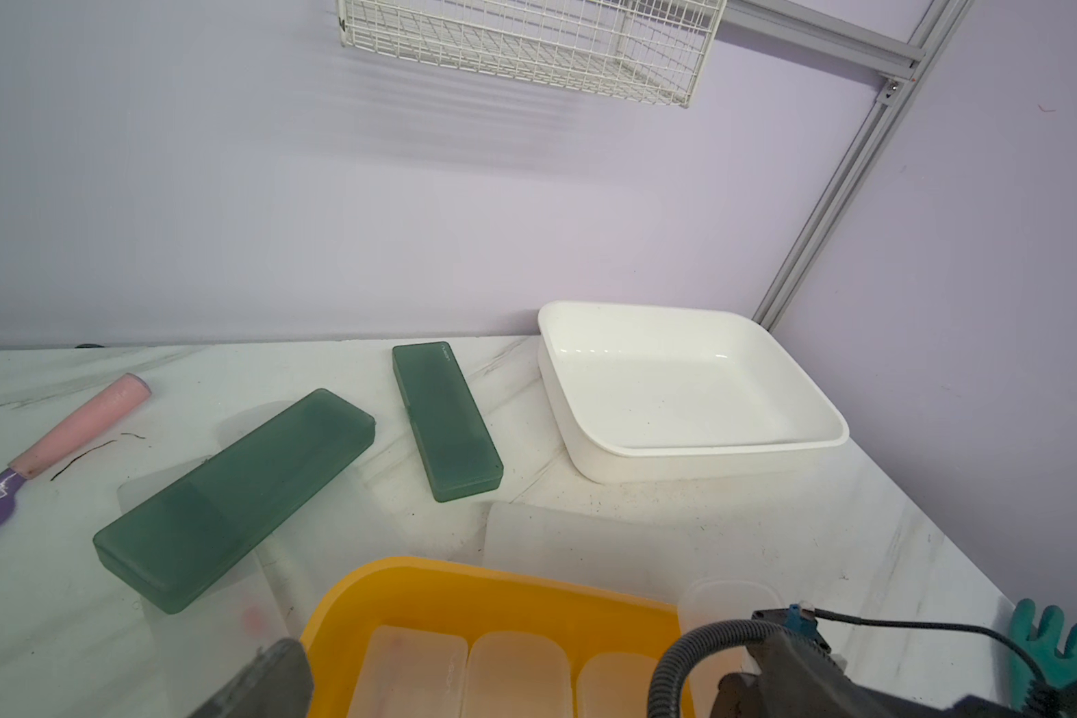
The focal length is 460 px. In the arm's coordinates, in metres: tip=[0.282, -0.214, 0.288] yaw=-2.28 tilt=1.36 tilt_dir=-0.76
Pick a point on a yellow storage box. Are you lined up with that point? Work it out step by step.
Yellow storage box: at (467, 583)
Going straight down, the gripper lands: below the picture
Offset right in the picture ≈ -0.010 m
Offset up in the picture ≈ 0.133 m
Picture right, in the arm's axes = (cos(yaw), sin(yaw)) = (cos(-2.28), sin(-2.28)) = (-0.651, -0.759)
Picture up, in the arm's axes = (-sin(yaw), cos(yaw)) = (0.759, -0.651)
Move = offset right × picture right + offset up × picture up = -0.010 × (-0.651, -0.759) + 0.133 × (0.759, -0.651) = (0.107, -0.079) m
Goal = tip + move = (0.282, -0.214) + (0.107, -0.079) = (0.389, -0.293) m
Length of the move = √(0.107² + (-0.079)²) = 0.133 m
Lined up (within 0.02 m)? 0.133 ≥ 0.02, so no
